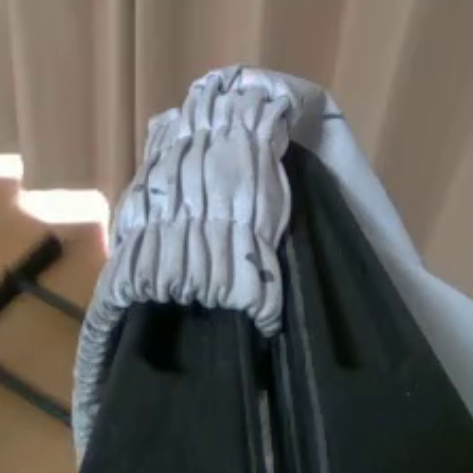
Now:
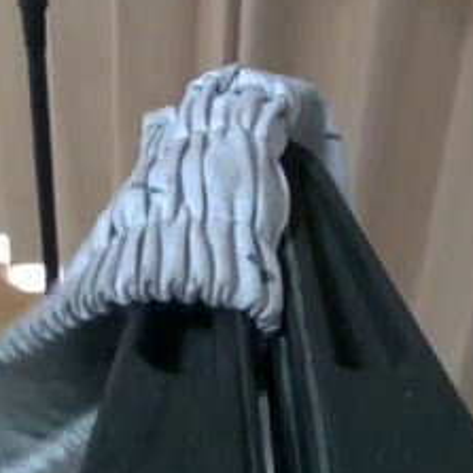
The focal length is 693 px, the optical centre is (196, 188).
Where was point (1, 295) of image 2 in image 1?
out of view
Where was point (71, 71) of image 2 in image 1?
out of view
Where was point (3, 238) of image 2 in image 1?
out of view
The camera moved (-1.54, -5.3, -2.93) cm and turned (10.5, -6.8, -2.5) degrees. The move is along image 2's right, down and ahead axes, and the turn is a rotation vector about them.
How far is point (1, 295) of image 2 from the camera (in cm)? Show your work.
Match in image 1: out of view, so can't triangulate
Estimated depth ≈ 152.2 cm
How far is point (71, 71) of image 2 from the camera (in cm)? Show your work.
Match in image 1: out of view, so can't triangulate
Estimated depth ≈ 110.0 cm
